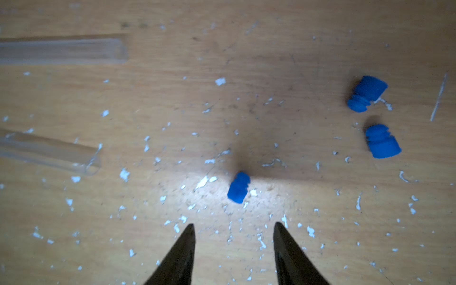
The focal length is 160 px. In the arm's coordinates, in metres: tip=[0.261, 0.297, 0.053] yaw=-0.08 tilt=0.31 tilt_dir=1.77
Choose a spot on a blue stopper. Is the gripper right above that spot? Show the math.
Blue stopper: pixel (238, 187)
Going straight down, the gripper lands at: (235, 202)
Error right in the image ≈ 0.002 m
Error up in the image ≈ 0.010 m
Image right, in the arm's axes = (cos(yaw), sin(yaw)) = (cos(-0.08), sin(-0.08)) = (0.997, -0.080)
Image up, in the arm's axes = (-sin(yaw), cos(yaw)) = (0.080, 0.997)
Move = error right × image right + error up × image up = 0.002 × (0.997, -0.080) + 0.010 × (0.080, 0.997) = (0.003, 0.010) m
Goal = tip + move = (0.261, 0.297) + (0.003, 0.010) = (0.264, 0.307) m
Distance to move = √(0.003² + 0.010²) = 0.010 m
Lined up (within 0.02 m)? 0.010 < 0.02, so yes
